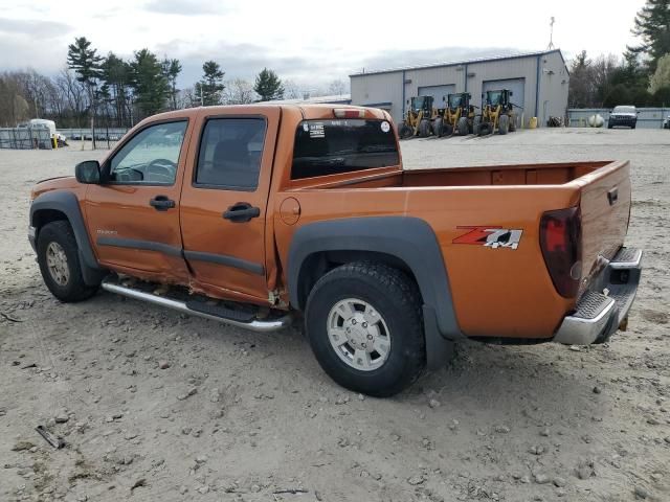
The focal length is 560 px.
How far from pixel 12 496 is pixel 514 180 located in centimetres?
410

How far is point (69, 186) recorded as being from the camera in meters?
5.06

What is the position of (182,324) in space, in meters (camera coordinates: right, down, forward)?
(-1.31, 0.64, 4.79)

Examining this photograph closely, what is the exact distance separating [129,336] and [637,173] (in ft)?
44.6

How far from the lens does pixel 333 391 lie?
3582mm

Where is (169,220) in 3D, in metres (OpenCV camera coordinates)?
(-1.26, -0.23, 4.22)

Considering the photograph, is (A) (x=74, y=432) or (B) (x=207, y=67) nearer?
(A) (x=74, y=432)

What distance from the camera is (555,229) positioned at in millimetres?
2662

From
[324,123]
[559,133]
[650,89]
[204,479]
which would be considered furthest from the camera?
[650,89]

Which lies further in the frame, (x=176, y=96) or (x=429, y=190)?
(x=176, y=96)

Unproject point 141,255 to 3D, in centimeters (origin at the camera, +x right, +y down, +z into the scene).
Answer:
(-159, 4, 457)

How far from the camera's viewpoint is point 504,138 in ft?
98.5

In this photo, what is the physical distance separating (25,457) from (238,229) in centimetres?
179

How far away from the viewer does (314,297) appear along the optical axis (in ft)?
11.4

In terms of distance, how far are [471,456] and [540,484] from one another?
14.3 inches

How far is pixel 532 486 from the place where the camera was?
2.66 meters

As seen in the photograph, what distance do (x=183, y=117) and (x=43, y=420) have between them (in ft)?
7.67

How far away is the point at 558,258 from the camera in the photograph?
2.70m

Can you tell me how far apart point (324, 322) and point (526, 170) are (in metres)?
2.34

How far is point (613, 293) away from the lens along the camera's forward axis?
140 inches

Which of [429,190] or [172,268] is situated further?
[172,268]

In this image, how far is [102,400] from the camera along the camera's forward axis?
11.8 ft

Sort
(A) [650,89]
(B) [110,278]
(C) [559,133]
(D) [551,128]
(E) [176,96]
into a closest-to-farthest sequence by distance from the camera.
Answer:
(B) [110,278] < (C) [559,133] < (D) [551,128] < (A) [650,89] < (E) [176,96]
